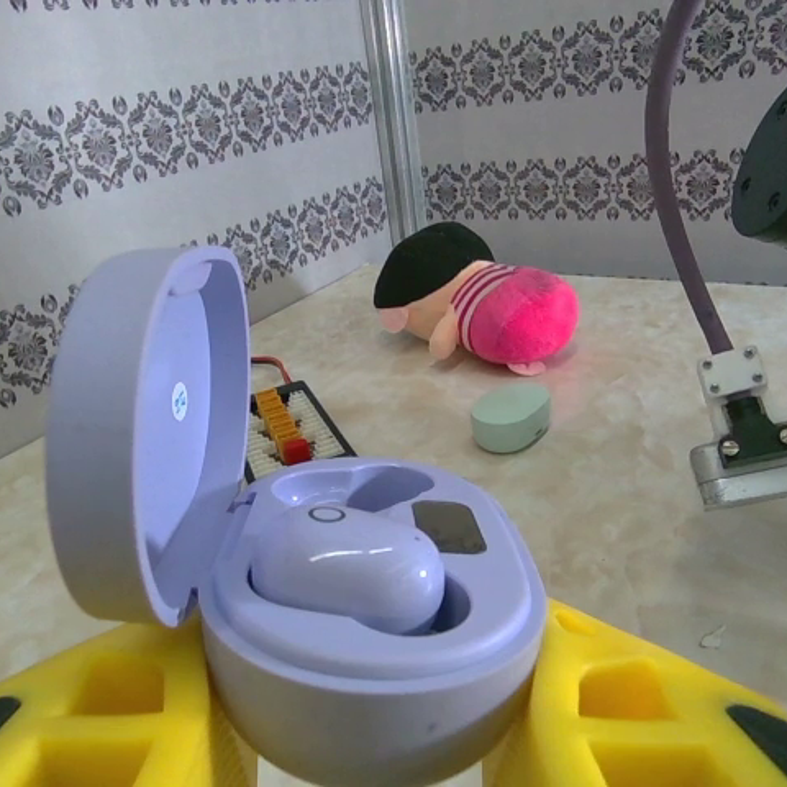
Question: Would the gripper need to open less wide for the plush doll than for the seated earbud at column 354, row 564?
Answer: No.

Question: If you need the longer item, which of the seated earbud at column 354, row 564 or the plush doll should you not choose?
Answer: The seated earbud.

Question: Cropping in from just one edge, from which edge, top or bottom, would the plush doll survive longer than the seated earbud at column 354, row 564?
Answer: Bottom.

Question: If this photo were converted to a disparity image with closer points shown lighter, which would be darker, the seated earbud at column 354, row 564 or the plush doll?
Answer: The plush doll.

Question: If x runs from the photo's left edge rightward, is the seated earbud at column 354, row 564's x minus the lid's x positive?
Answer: Yes.

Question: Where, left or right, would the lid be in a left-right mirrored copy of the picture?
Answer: Right.

